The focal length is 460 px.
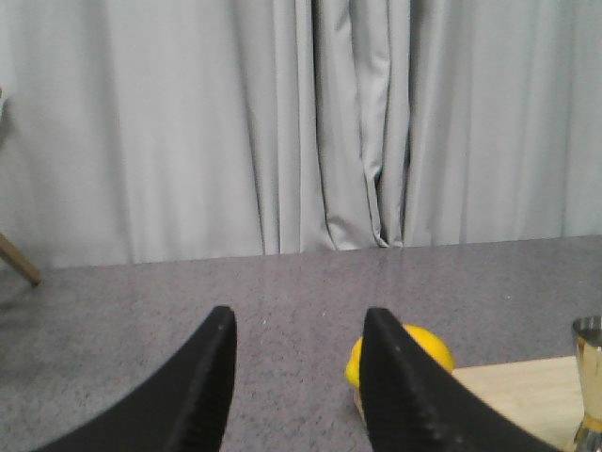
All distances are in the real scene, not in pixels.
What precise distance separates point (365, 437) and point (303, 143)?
408 mm

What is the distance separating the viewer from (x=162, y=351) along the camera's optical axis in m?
0.478

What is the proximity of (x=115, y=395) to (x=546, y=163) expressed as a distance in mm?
716

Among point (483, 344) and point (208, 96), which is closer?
point (483, 344)

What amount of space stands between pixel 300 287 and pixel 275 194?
16.2 cm

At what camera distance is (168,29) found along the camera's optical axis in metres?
0.614

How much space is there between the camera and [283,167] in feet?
2.238

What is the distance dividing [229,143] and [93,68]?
197mm

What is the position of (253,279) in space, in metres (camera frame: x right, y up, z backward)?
(-0.066, -0.100, -0.641)

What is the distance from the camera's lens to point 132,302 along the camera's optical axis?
22.59 inches

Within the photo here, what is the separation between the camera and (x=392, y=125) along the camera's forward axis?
688 millimetres

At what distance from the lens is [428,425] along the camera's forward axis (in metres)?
0.072

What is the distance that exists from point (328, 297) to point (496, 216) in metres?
0.377

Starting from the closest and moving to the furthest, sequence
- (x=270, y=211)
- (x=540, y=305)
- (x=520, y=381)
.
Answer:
1. (x=520, y=381)
2. (x=540, y=305)
3. (x=270, y=211)

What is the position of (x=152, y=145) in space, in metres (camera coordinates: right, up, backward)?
(-0.213, 0.088, -0.667)

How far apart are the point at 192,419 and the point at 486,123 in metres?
0.764

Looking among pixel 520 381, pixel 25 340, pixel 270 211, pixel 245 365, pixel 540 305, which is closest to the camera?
pixel 520 381

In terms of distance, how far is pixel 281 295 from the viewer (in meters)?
0.599

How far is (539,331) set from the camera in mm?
526

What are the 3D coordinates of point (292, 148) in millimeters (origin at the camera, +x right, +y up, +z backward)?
(-14, 85, -673)

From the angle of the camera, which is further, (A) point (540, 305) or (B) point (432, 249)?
(B) point (432, 249)

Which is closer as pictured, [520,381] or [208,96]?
[520,381]

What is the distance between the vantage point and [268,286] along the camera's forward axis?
621 millimetres
